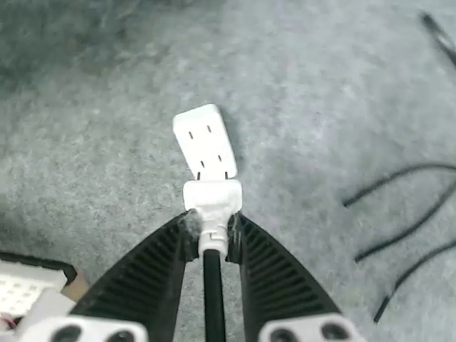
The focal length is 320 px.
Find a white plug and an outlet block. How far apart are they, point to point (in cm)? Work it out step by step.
White plug: pixel (211, 196), depth ≈ 12.8 cm
Outlet block: pixel (205, 142), depth ≈ 20.5 cm
Difference across the image ≈ 3.0 cm
Depth difference = 20.5 - 12.8 = 7.7 cm
Distance = sqrt(difference across the image^2 + depth difference^2) = sqrt(3.0^2 + 7.7^2) = 8.3 cm
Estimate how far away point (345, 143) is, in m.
0.239
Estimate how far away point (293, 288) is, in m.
0.091
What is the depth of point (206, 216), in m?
0.125
